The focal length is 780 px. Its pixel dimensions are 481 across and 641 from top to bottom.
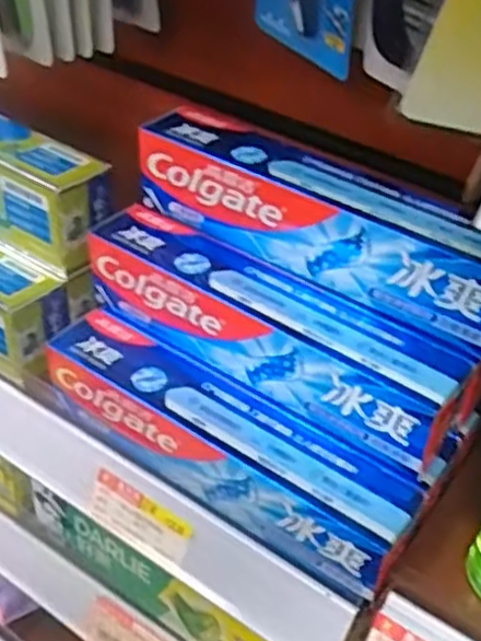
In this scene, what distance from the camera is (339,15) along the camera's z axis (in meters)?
0.44

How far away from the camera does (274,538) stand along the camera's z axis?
1.203ft

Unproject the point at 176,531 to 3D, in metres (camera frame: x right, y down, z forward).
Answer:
(-0.033, 0.108, 0.399)

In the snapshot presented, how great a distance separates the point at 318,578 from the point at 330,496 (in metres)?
0.05

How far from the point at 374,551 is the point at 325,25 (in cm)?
29.7

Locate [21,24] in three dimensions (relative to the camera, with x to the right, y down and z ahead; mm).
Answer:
(-140, -189, 509)

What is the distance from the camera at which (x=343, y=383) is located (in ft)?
1.14

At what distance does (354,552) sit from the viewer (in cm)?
33.5

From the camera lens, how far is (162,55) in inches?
25.31

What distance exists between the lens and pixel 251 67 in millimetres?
658

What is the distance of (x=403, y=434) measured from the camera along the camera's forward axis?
1.112 feet

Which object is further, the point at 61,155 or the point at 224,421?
the point at 61,155

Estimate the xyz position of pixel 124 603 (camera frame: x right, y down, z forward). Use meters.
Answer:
(-0.076, 0.186, 0.515)

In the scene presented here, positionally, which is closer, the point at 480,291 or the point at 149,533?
the point at 480,291

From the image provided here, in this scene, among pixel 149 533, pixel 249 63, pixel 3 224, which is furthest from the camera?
pixel 249 63

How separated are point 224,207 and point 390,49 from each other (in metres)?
0.12

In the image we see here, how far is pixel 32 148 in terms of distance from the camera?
1.460 feet

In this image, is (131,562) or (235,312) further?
(131,562)

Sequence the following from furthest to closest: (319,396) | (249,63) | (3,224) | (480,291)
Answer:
(249,63), (3,224), (319,396), (480,291)

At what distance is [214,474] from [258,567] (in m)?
0.05

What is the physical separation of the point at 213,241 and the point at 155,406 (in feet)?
0.30

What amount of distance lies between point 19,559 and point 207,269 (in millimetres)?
305

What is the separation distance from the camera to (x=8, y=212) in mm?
447
